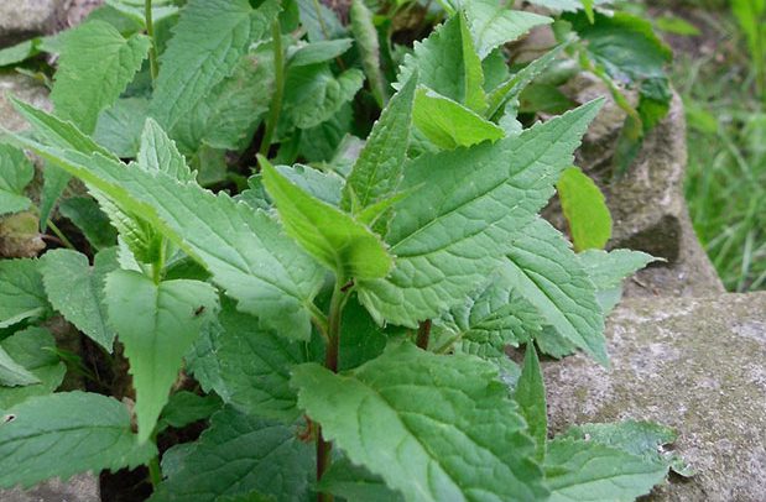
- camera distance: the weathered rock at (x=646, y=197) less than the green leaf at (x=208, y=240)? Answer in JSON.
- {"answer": false}
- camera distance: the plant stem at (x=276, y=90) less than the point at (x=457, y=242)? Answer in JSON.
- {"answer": false}
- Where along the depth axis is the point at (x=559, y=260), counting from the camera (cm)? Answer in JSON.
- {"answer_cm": 59.6}
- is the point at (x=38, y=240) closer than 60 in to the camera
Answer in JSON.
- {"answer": true}
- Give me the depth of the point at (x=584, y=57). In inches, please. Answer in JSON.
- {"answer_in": 33.7}
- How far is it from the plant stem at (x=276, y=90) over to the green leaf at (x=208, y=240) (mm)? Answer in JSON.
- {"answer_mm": 256}
